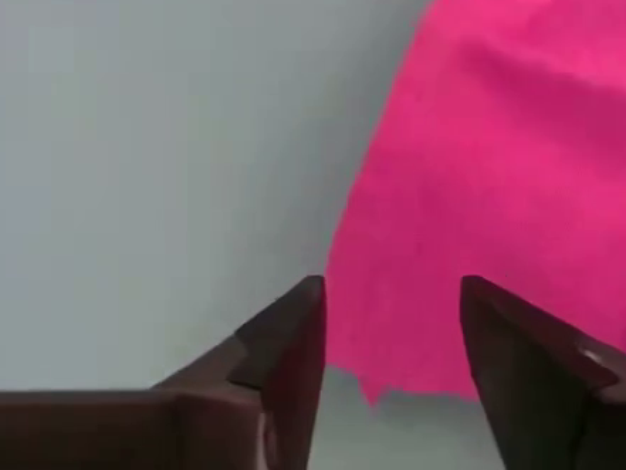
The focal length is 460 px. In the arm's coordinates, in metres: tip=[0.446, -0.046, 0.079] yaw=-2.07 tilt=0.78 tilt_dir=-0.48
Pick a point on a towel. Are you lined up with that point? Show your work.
Towel: at (559, 172)
Going straight down, the gripper lands at: (384, 335)
Error right in the image ≈ 0.059 m
Error up in the image ≈ 0.049 m
Image right, in the arm's axes = (cos(yaw), sin(yaw)) = (cos(-2.07), sin(-2.07)) = (-0.479, -0.878)
Image up, in the arm's axes = (-sin(yaw), cos(yaw)) = (0.878, -0.479)
Move = error right · image right + error up · image up = 0.059 · (-0.479, -0.878) + 0.049 · (0.878, -0.479) = (0.015, -0.075) m
New position = tip + move = (0.446, -0.046) + (0.015, -0.075) = (0.461, -0.121) m
Distance to move = √(0.015² + (-0.075)²) = 0.076 m
Lined up (within 0.02 m)? 0.076 ≥ 0.02, so no
